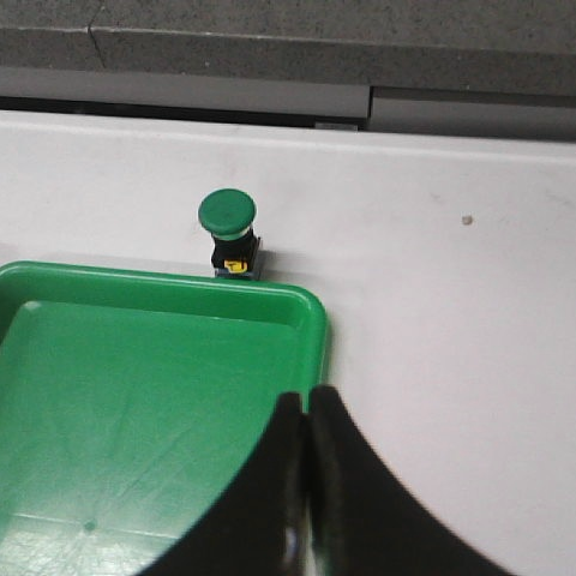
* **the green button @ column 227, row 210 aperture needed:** 1.4 inches
